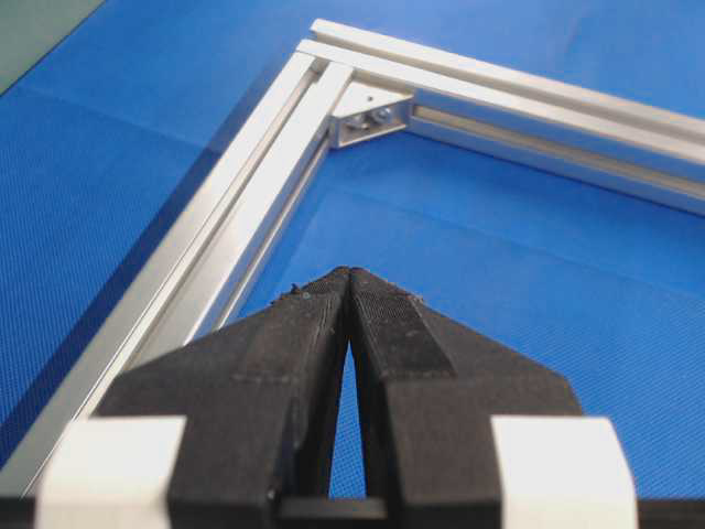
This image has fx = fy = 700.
How far away does the spot at pixel (386,122) sit from the point where this was shot?
1: 0.321 metres
2: 0.228 metres
1
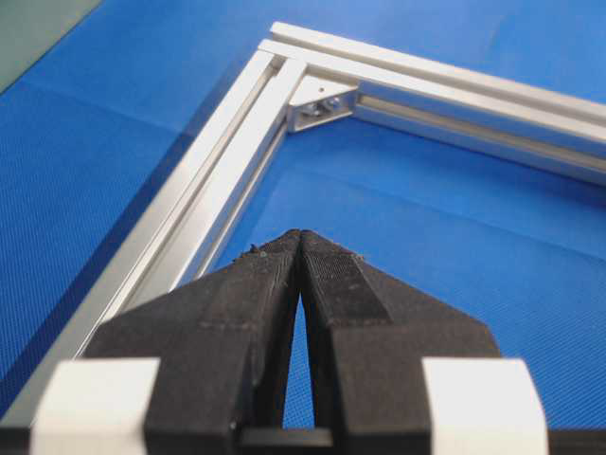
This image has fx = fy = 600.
How far away does the spot at pixel (46,69) sit from the point where this was shot?
1: 0.830 metres
2: 1.283 metres
3: 0.348 metres
4: 0.537 metres
3
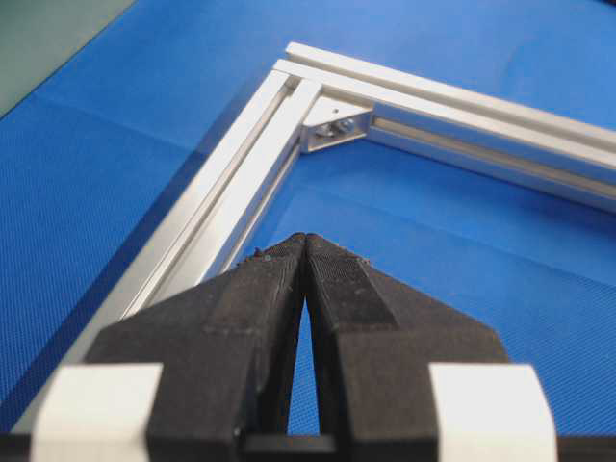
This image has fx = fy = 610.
How far away does the spot at pixel (473,281) sit from the point where this was shot?
1: 1.073 metres
2: 0.278 metres
3: 0.546 metres
4: 2.110 metres
2
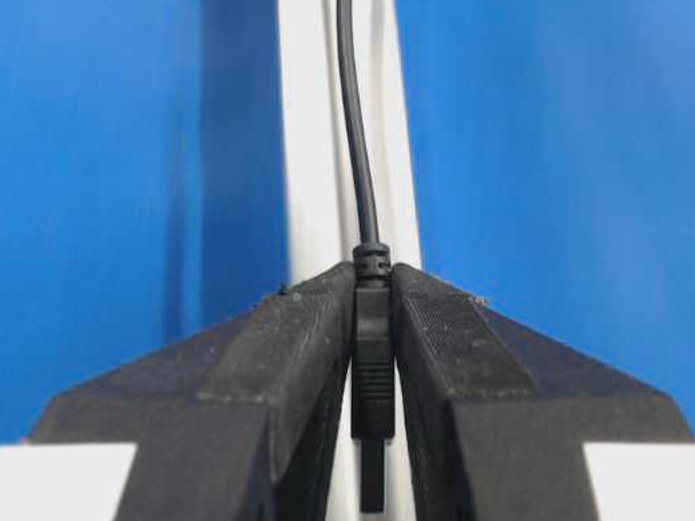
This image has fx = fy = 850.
How far away does the spot at pixel (595,520) sit from the point where this was shot?
1: 0.012 metres
2: 0.021 metres
3: 0.062 metres
4: 0.036 metres
3
